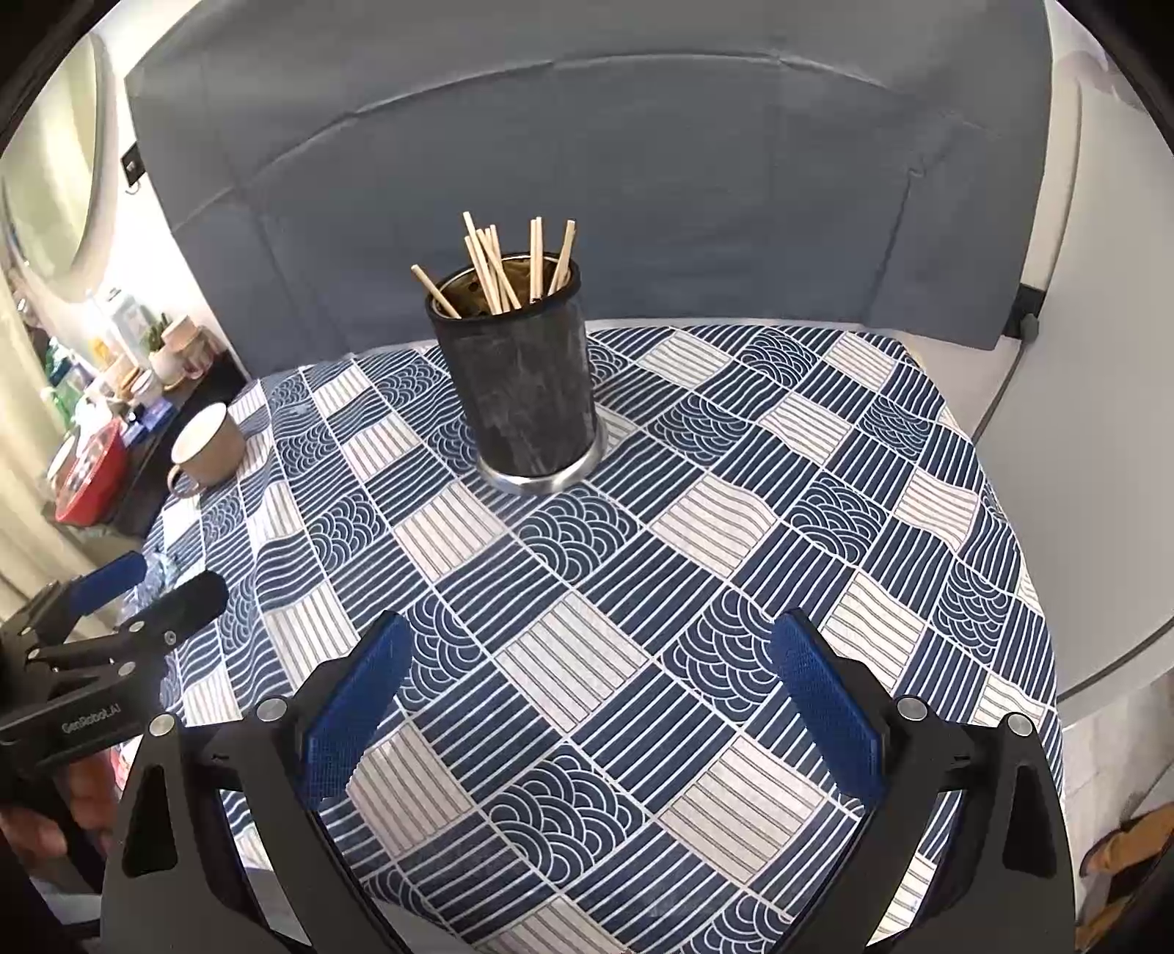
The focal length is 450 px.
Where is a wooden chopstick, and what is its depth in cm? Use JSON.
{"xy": [438, 299], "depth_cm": 28.5}
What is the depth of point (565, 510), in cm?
35.8
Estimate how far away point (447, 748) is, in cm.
24.8
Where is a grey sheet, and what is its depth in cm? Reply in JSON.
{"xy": [817, 160], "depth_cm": 31.8}
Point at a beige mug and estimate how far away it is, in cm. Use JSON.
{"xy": [210, 448], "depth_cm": 39.5}
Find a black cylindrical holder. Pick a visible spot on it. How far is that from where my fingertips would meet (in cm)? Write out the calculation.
Where the fingertips would meet: at (589, 613), depth ≈ 12.9 cm
Black cylindrical holder: at (519, 369), depth ≈ 28.2 cm
Ahead = object depth - fingertip depth = 28.2 - 12.9 = 15.3 cm
Right of the fingertips ≈ -4.4 cm
Down from the fingertips ≈ -11.3 cm
Total distance = √(ahead² + right² + down²) = √(15.3² + (-4.4)² + (-11.3)²) = 19.5 cm
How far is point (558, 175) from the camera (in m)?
0.369
